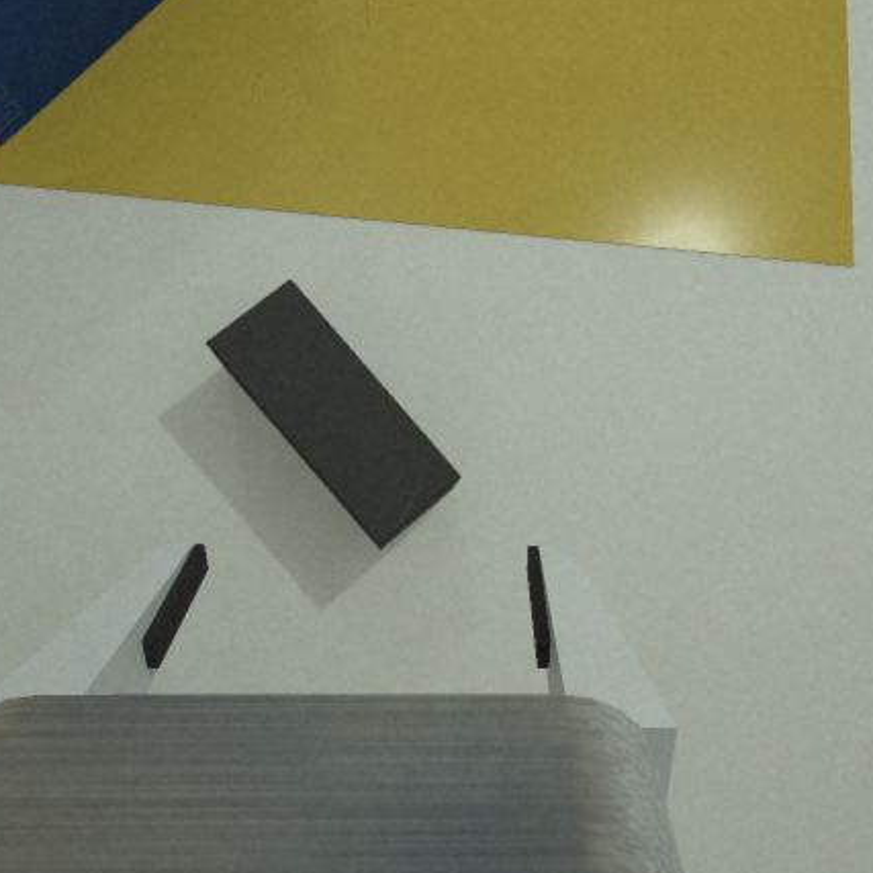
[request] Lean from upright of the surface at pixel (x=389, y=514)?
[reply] 90°.
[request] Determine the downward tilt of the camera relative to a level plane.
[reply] 80°.
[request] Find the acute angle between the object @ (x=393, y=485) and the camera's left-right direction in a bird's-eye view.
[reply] 49°.
